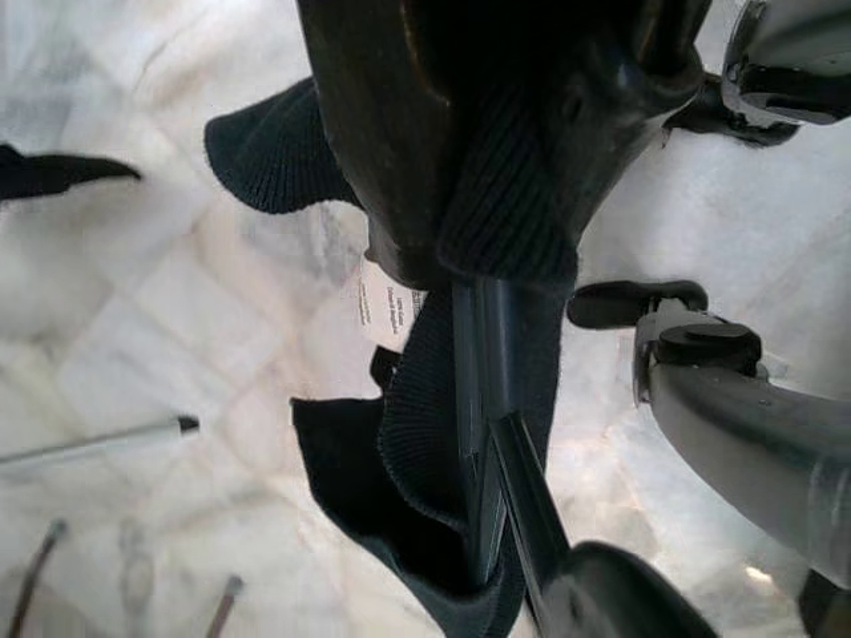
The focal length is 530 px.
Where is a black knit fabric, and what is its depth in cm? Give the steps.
Pixel: (270, 156)
Endpoints: (254, 105), (294, 211)
Size in the image = sqrt((294 - 254)^2 + (211 - 105)^2) = 113 px
Real size: about 2.5 cm
Distance from the camera = focal length * real size / size in the image = 530 * 2.5 / 113 = 11.7 cm
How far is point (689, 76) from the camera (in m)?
0.076
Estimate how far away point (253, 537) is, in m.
1.017
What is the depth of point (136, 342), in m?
0.944
